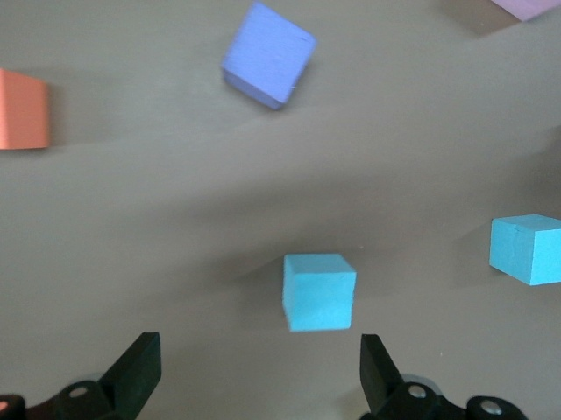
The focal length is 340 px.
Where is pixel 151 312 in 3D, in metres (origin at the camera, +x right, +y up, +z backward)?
(-0.142, -0.106, -0.363)

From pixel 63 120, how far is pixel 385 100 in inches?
12.39

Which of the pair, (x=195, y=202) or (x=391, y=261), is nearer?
(x=195, y=202)

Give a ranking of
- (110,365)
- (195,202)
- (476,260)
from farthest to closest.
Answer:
(476,260) > (110,365) > (195,202)

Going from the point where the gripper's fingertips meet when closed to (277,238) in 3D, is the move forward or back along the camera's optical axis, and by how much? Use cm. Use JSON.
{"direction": "forward", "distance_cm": 20.2}

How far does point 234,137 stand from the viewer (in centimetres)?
33.9

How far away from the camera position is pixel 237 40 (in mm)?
266

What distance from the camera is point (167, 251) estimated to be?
35.2cm

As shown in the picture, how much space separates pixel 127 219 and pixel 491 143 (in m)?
0.401

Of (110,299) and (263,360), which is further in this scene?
(263,360)

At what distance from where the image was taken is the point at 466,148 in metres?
0.376

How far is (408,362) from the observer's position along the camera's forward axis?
16.63 inches

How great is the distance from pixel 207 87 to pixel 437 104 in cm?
24.1

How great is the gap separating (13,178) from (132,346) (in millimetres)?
282

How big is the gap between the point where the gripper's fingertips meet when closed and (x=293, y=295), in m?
0.158

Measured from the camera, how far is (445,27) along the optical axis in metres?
0.346

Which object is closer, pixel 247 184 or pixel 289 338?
pixel 247 184

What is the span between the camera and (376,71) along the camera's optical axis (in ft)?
1.132

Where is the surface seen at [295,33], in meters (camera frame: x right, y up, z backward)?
(0.010, 0.145, -0.270)

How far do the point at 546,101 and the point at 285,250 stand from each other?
33.6cm

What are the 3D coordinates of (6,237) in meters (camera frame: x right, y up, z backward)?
(-0.269, -0.023, -0.327)

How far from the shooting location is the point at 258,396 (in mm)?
402

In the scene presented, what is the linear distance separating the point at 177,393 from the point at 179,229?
0.636ft

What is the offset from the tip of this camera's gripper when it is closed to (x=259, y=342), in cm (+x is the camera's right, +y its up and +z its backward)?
(-1.7, -8.5, -22.4)

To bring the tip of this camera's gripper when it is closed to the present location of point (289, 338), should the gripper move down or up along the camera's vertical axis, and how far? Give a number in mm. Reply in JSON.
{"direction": "down", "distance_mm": 82}

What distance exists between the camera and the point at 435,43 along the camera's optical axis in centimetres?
34.7

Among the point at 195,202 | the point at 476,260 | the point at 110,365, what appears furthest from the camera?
the point at 476,260
